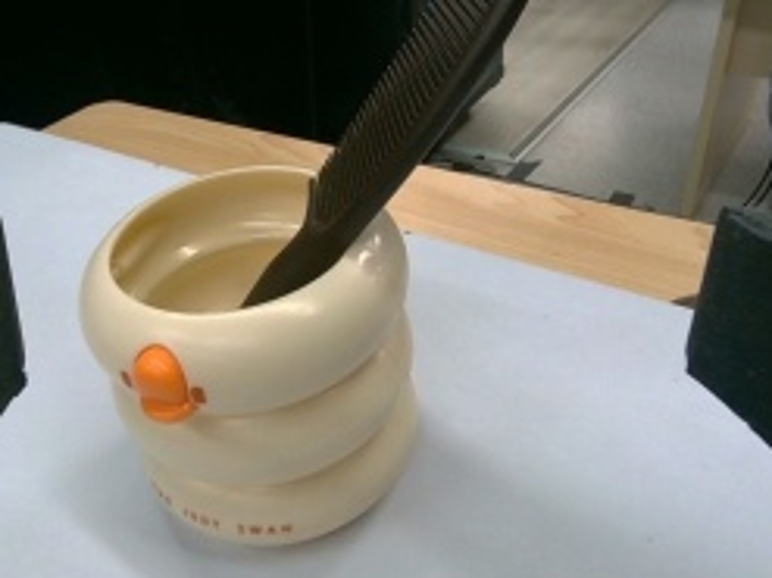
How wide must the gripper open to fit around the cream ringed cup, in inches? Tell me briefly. Around 3.7 inches across.
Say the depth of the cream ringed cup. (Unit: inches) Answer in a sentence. It's about 7.0 inches away.
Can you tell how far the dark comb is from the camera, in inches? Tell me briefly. 7.1 inches.
